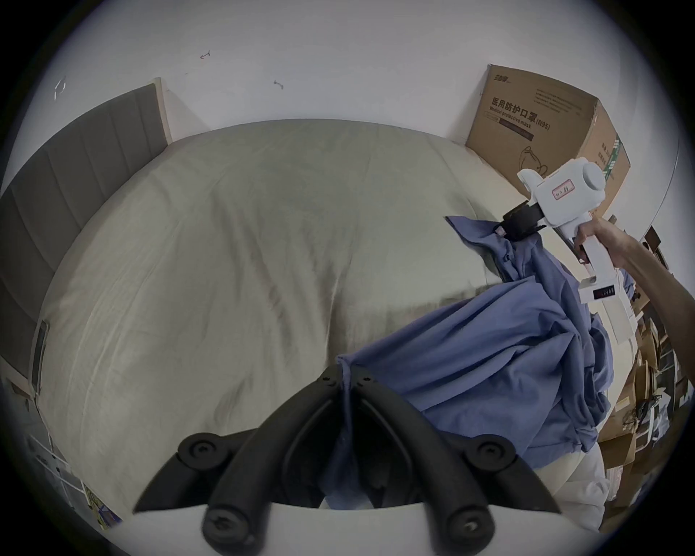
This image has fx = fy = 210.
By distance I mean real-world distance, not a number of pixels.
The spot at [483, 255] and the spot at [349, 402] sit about 286mm from each other.
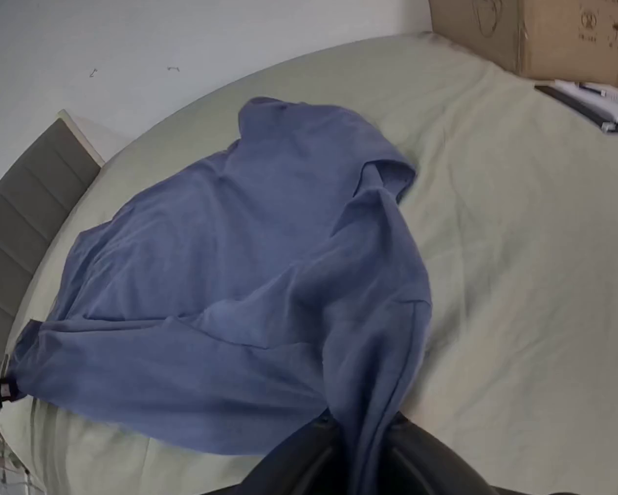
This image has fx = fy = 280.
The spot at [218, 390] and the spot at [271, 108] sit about 340mm from each other.
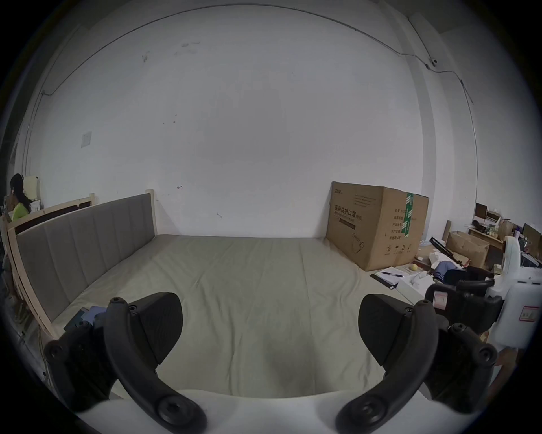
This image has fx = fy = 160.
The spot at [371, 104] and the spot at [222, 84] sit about 1408mm from each other.
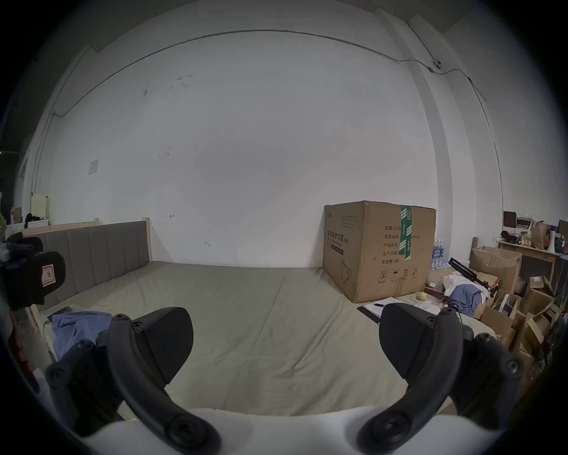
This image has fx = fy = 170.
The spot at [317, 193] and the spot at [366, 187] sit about 441mm from each other.
